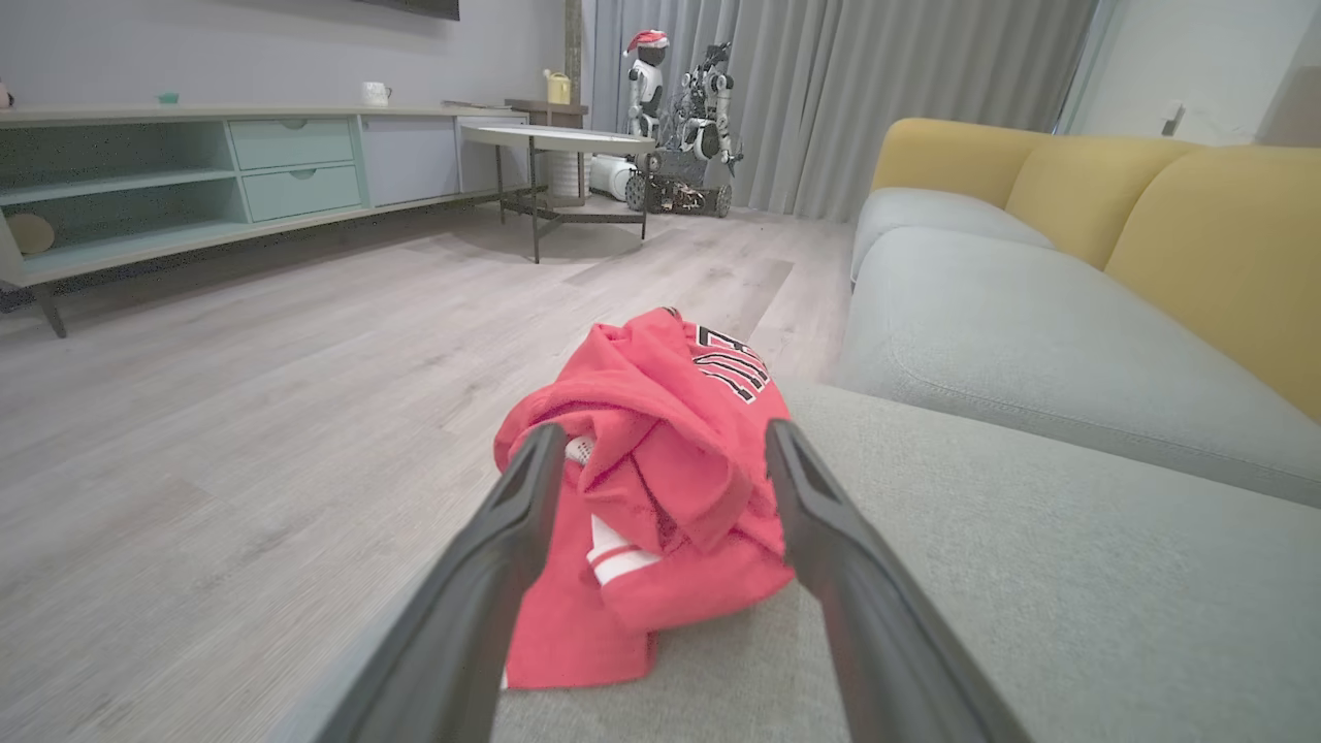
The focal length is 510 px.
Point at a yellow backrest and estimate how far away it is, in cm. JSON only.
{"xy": [1218, 251], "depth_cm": 89.8}
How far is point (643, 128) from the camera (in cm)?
334.5
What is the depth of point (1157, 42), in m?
1.876
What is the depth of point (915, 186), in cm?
254.5
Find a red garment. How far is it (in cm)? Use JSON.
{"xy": [667, 540], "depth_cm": 22.7}
